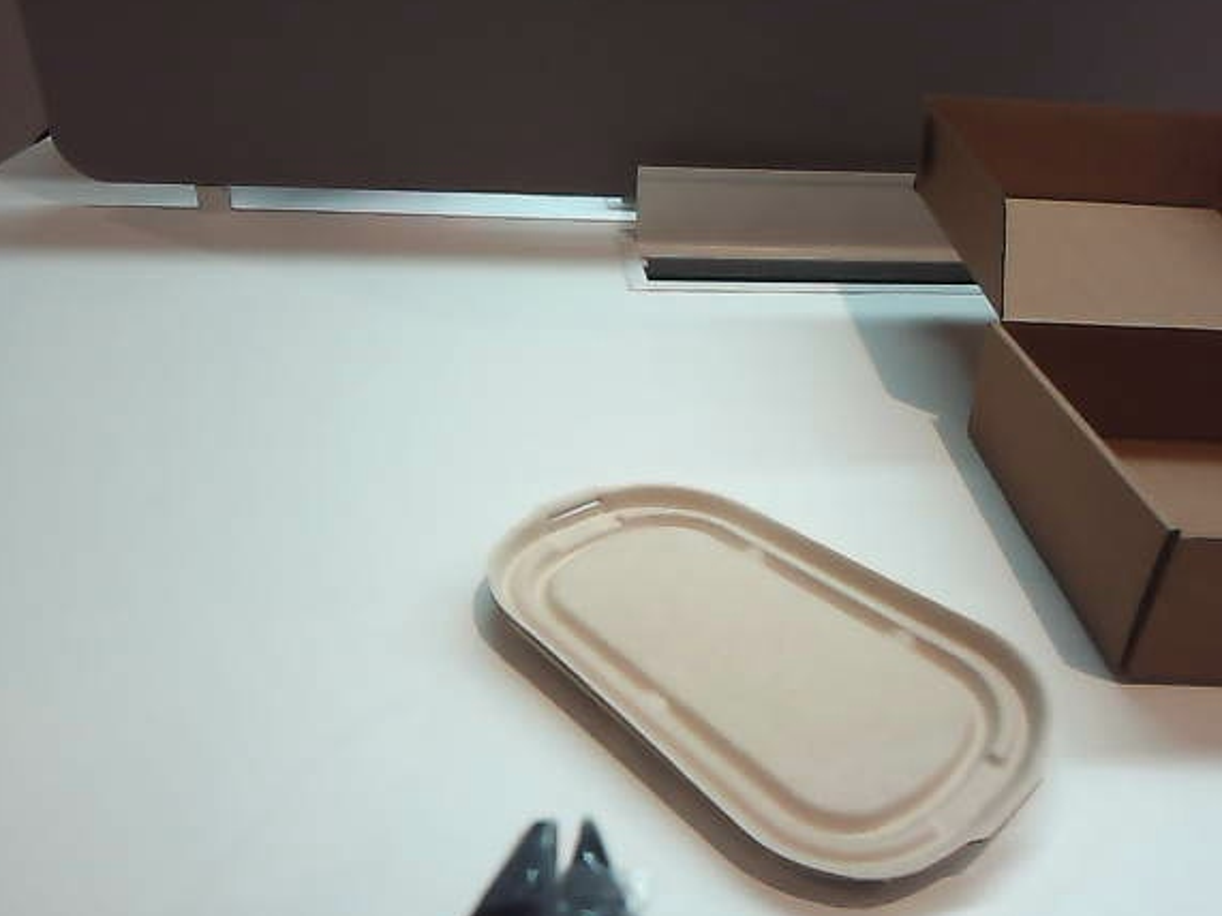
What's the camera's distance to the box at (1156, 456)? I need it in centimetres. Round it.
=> Approximately 49 centimetres
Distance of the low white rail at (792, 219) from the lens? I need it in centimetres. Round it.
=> Approximately 75 centimetres
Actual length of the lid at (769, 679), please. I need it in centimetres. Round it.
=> Approximately 20 centimetres
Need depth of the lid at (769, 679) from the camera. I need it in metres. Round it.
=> Approximately 0.32 metres
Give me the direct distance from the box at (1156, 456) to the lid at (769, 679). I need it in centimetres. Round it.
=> Approximately 28 centimetres
